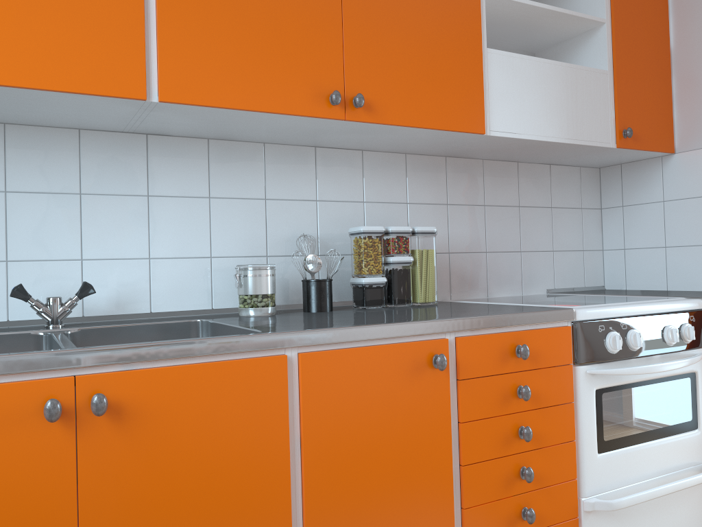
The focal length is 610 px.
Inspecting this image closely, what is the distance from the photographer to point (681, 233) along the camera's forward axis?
2415 millimetres

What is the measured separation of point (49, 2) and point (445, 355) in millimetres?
1224

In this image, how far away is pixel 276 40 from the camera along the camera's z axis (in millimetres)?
1626

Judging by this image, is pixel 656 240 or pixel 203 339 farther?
pixel 656 240

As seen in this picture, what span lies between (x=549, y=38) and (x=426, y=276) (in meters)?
1.15

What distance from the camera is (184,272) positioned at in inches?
72.8

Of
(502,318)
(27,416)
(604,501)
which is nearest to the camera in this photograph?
(27,416)

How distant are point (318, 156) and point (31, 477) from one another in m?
1.35

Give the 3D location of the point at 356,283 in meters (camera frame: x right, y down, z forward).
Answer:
(0.07, 0.08, 1.94)

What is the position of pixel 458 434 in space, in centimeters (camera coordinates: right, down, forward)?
(31, 44, 149)

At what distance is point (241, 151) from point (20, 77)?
0.73m

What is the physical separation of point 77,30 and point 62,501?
101 centimetres

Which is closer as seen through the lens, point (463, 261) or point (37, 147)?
point (37, 147)

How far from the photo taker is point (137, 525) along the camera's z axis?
1.12 meters

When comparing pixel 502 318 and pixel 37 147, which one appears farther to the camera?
pixel 37 147

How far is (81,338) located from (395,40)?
1.21 metres

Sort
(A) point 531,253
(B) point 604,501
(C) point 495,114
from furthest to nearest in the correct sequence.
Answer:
1. (A) point 531,253
2. (C) point 495,114
3. (B) point 604,501

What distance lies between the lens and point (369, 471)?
53.5 inches

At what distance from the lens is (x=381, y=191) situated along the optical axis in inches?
86.4

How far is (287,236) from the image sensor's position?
6.61 feet

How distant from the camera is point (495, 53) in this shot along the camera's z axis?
6.60ft

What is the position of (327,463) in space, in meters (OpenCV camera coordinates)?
(-0.01, 0.45, 1.31)

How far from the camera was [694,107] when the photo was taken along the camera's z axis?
236 cm
